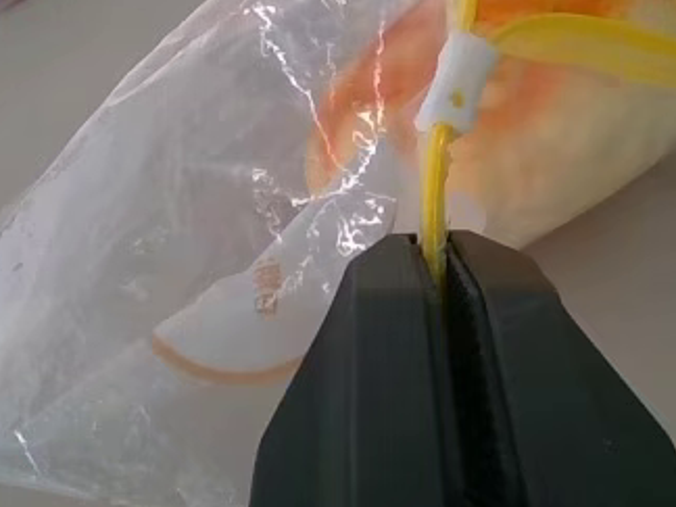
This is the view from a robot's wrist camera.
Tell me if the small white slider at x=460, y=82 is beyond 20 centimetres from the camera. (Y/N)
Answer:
N.
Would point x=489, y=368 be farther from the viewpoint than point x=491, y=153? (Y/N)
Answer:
N.
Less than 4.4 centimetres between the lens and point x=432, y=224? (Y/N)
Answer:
N.
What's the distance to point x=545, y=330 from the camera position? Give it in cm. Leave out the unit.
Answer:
7.4
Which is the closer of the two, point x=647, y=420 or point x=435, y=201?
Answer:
point x=647, y=420
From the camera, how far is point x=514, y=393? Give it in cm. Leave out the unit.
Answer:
6.8
